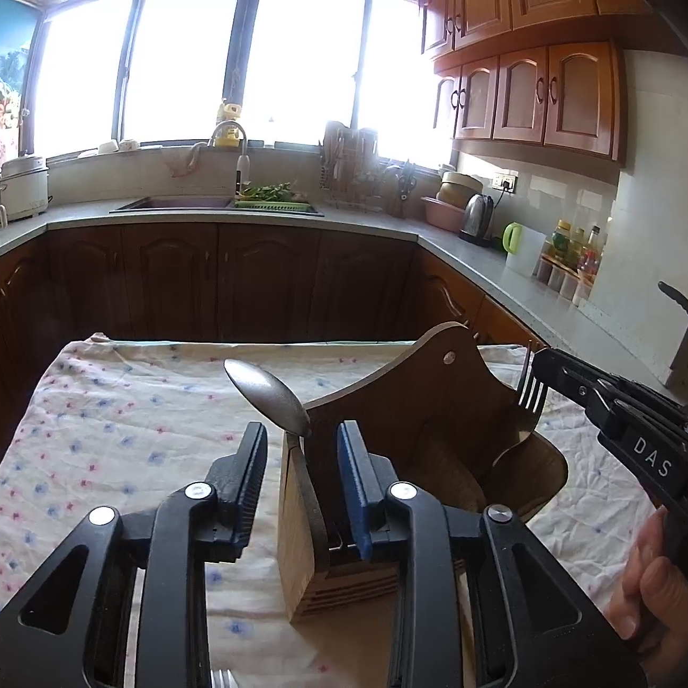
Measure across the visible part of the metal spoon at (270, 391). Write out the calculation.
Actual size ≈ 1.3 cm
Opposite edges: (257, 409), (280, 380)
Apparent size = √((280 - 257)² + (409 - 380)²) = 37 px
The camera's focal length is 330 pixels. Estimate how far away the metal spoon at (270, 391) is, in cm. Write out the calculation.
Depth = focal length · actual size / apparent size = 330 · 1.3 / 37 = 11.6 cm
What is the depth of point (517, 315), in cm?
60.8
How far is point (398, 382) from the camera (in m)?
0.138
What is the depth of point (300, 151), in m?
1.362
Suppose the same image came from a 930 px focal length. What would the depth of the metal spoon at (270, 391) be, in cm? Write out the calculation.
Depth = focal length · actual size / apparent size = 930 · 1.3 / 37 = 32.7 cm
